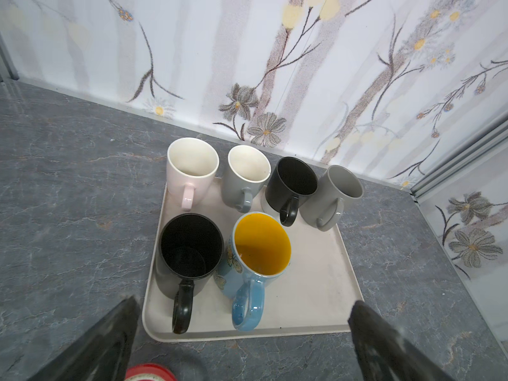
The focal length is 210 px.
Relative to the fingertips, the closer of the black mug at 190,248 and the beige tray at 311,298 is the black mug.
For the fingers to line up with the pale pink mug at 192,159, the hand should shift 85 mm left.
Ignoring sideways offset, the pale pink mug at 192,159 is ahead of the fingertips along the gripper's pointing direction by 290 mm.
